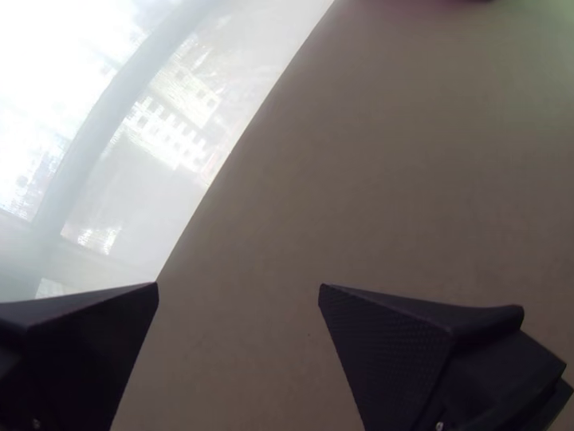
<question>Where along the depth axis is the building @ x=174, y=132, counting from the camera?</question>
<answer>46.5 cm</answer>
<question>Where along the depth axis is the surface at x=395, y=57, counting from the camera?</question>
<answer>33.4 cm</answer>
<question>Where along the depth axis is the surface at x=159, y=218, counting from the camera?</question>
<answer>48.7 cm</answer>
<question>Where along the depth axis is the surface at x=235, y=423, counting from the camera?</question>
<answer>23.1 cm</answer>
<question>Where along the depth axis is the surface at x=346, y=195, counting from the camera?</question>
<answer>29.2 cm</answer>
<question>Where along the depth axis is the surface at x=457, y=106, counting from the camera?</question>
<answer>25.9 cm</answer>
